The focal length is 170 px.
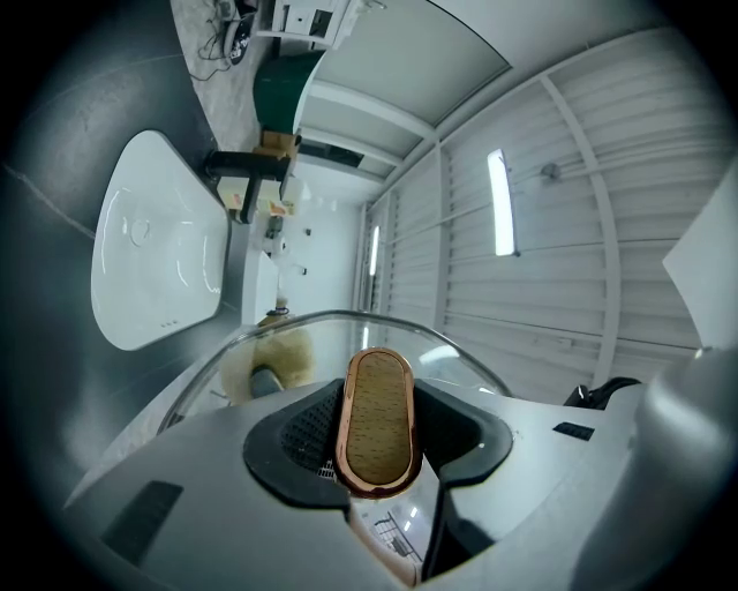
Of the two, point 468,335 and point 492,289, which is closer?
point 492,289

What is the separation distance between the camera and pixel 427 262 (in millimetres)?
3008

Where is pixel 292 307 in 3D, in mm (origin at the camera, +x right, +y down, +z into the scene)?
(-2266, 359, 4529)

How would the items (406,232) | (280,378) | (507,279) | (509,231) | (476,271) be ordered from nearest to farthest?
(280,378), (509,231), (507,279), (476,271), (406,232)

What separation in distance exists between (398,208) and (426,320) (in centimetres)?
281.6

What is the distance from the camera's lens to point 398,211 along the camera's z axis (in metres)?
4.033

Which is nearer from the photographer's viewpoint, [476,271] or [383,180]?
[476,271]

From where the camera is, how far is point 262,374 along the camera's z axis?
12.5 centimetres

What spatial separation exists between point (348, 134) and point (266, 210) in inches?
144.13

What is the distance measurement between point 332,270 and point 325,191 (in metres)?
2.295

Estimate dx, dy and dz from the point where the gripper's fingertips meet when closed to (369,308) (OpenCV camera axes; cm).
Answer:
(-15.6, 33.5, 462.7)

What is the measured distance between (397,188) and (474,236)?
2722mm

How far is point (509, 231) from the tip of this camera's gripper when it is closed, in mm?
1894

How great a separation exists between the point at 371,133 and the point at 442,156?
1401 millimetres

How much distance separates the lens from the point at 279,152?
6.434ft

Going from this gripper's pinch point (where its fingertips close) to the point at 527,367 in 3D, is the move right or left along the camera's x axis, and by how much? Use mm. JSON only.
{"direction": "right", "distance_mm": 1561}

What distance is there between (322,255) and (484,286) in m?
4.180

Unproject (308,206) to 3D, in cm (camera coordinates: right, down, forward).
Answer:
(-17.8, -23.7, 42.3)

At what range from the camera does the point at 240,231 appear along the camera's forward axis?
0.525 m

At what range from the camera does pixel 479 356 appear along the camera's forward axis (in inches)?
76.87

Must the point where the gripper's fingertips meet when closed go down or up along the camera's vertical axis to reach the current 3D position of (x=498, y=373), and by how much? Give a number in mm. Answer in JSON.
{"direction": "down", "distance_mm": 859}

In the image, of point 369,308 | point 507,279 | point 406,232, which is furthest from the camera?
point 369,308

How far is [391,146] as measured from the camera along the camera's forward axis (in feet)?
9.690

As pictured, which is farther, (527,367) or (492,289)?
(492,289)

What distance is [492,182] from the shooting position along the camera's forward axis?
1483 millimetres

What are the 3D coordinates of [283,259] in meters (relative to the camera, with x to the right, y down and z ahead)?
(-2.503, -0.965, 4.402)

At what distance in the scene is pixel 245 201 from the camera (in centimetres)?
27.7
